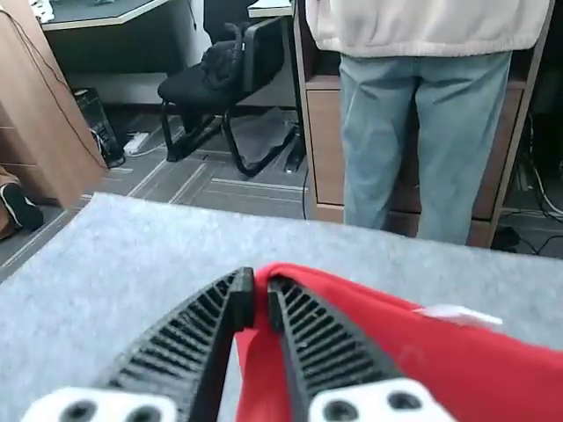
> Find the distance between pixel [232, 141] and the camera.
65.0 in
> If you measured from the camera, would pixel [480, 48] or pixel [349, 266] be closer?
Pixel [349, 266]
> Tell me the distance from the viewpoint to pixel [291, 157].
69.0 in
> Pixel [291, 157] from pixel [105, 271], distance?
54.3 in
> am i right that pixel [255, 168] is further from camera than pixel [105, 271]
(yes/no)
Yes
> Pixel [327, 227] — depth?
17.0 in
